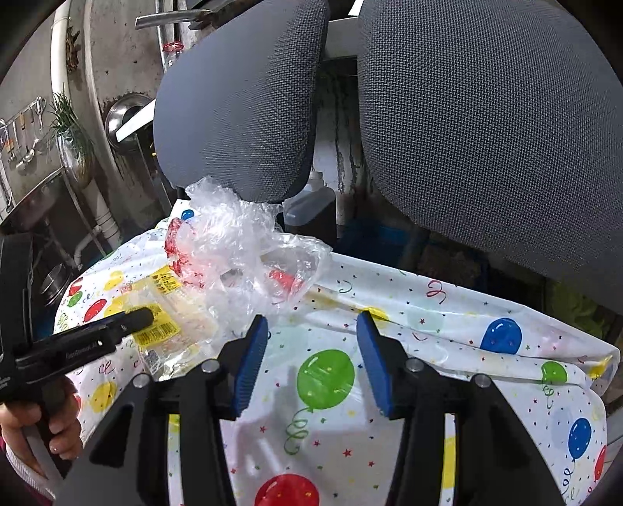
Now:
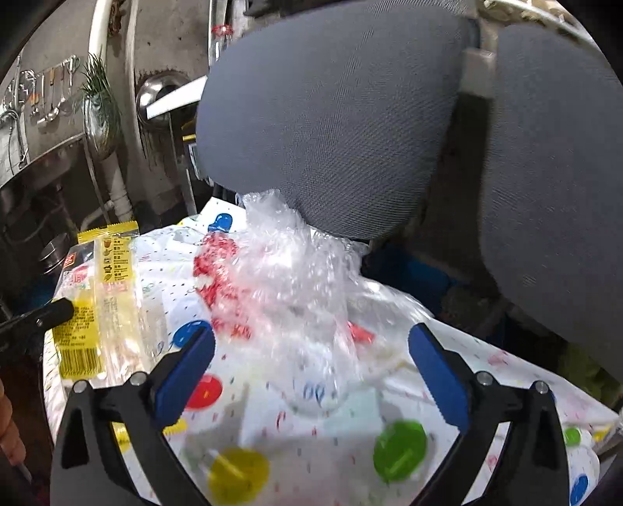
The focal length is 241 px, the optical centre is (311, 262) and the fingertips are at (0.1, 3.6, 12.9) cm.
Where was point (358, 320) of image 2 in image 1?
[282, 269]
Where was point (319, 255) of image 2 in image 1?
[243, 219]
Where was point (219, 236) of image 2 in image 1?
[176, 221]
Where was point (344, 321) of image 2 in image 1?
[264, 268]
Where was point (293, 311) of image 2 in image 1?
[236, 272]
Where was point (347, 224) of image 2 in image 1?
[261, 190]
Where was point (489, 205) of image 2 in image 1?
[365, 140]
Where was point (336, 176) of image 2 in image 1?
[244, 153]
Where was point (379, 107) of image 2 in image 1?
[266, 89]
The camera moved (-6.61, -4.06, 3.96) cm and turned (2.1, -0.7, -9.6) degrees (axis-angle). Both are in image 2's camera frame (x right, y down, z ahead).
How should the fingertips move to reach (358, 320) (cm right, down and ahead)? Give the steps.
Same point in image 1: (282, 269)
Lens distortion: small
With the camera's turn undone = (282, 269) rotated by (-2.1, 0.7, 9.6) degrees = (283, 273)
Parallax in x = 283 − 358 = -75 px
Pixels from centre = 283 − 311 = -28 px
Depth = (focal length × move right − pixels from centre × move ahead) / parallax = (241 × (-6.61) − (-28) × 3.96) / (-75) = (-1593.01 − (-110.88)) / (-75) = -1482.13 / (-75) = 19.8 cm
Right of the camera ≈ 4.0 cm
Down from the camera ≈ 5.0 cm
From the fingertips = (right, down, depth) − fingertips = (4.0, 5.0, 19.8) − (0.1, 3.6, 12.9) = (3.9, 1.4, 6.9) cm
Between the fingers? no
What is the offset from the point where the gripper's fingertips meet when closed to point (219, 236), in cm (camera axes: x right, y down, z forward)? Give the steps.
Same point in image 1: (176, 221)
Lens distortion: too large to triangulate
Estimated depth ≈ 22.7 cm
Right of the camera ≈ -9.2 cm
Down from the camera ≈ -2.6 cm
From the fingertips = (right, down, depth) − fingertips = (-9.2, -2.6, 22.7) − (0.1, 3.6, 12.9) = (-9.3, -6.2, 9.8) cm
Between the fingers? no
